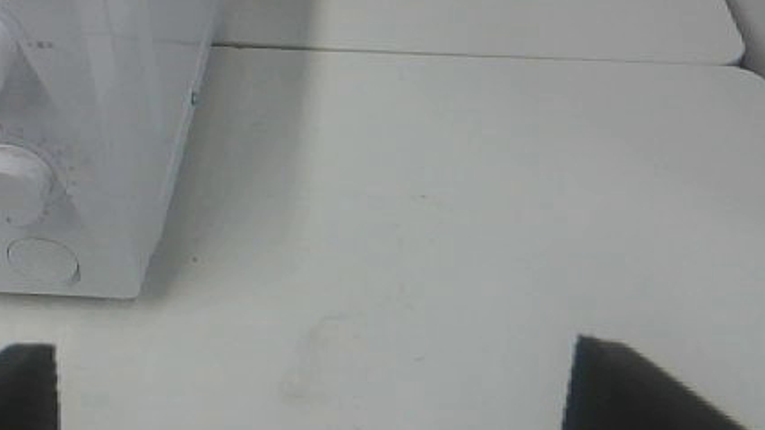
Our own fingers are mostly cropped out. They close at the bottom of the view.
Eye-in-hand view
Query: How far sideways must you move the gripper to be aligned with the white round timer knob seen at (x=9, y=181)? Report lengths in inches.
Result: left: 4.9
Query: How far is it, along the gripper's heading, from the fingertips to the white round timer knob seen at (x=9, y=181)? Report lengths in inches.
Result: 10.5
